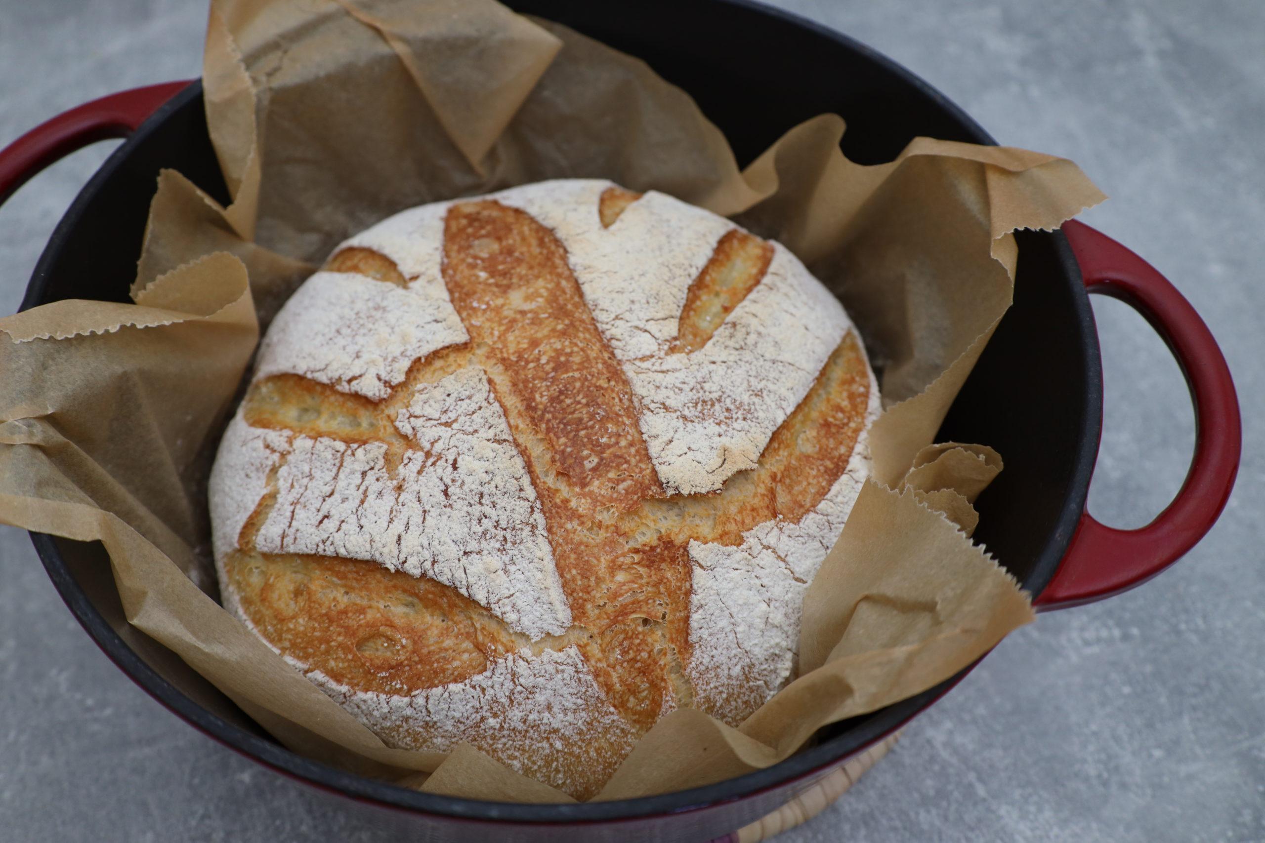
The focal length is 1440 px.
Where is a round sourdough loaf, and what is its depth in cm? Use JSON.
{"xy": [544, 473], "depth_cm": 43.0}
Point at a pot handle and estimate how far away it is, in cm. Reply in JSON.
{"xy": [1213, 436], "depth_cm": 41.3}
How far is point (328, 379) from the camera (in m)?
0.457
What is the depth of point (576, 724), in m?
0.419
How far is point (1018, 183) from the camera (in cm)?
44.9
